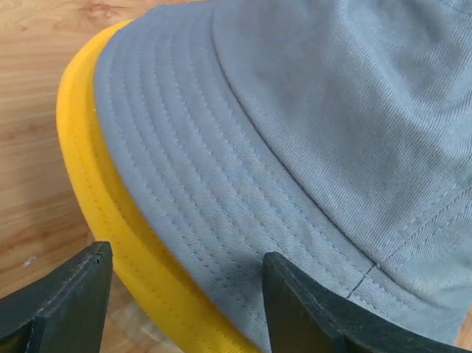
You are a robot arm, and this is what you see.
Exchanging the brim at pixel (188,316) with the grey hat at pixel (357,111), does the brim at pixel (188,316) travel toward the image's right or left side?
A) right B) left
A
If the brim at pixel (188,316) tows the grey hat at pixel (357,111) behind it, which way is the pair heading in the image, right or left?
A) right B) left
B
